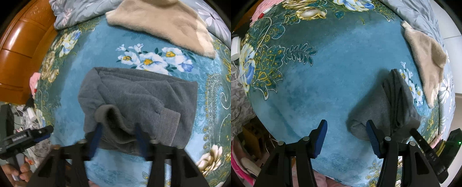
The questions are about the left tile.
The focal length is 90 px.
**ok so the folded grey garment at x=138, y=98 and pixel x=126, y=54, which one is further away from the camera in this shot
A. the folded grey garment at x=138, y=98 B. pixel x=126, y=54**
B.

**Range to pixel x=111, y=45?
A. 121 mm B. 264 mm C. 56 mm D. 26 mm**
B.

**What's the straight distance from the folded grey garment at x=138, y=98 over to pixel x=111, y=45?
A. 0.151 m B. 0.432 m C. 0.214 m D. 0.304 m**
C.

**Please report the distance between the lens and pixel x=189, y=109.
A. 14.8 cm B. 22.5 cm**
A.

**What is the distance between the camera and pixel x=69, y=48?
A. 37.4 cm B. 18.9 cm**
A.

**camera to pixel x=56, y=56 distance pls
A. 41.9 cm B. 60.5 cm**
A.

